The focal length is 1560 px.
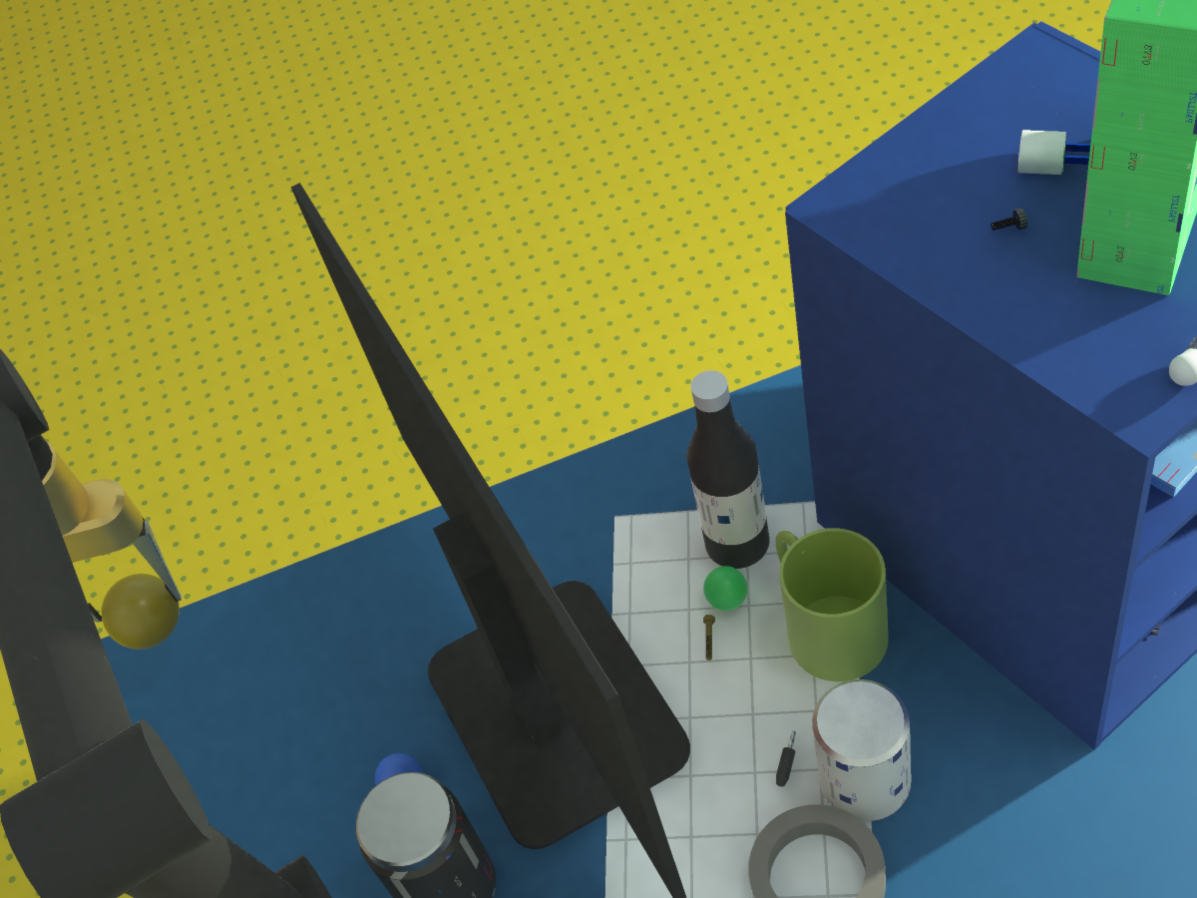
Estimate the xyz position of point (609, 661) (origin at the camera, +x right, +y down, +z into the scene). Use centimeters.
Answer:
(1.0, 18.8, 137.7)

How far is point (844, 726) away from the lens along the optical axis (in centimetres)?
119.2

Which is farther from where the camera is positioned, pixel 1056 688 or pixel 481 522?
pixel 1056 688

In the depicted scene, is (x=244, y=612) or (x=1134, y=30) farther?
(x=244, y=612)

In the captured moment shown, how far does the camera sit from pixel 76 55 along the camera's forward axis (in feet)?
11.93

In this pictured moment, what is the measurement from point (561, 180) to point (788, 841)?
80.46 inches

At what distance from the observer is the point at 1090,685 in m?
1.20

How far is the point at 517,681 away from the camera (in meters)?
1.25

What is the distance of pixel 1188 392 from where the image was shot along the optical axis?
3.185ft

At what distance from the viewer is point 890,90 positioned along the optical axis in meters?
3.09

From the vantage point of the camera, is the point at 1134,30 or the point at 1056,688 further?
the point at 1056,688

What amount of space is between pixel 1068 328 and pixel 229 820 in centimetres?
82.1

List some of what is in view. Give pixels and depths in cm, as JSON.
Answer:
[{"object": "monitor", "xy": [522, 631], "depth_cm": 121.3}, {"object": "mug", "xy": [831, 588], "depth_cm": 137.4}]

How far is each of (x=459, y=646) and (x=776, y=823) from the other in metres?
0.34

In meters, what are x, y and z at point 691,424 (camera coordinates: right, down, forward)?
(0.092, -0.024, 1.533)

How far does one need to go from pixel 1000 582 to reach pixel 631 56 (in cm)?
229.3

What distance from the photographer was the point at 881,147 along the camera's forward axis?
1147 mm

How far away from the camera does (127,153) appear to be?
338.5 centimetres
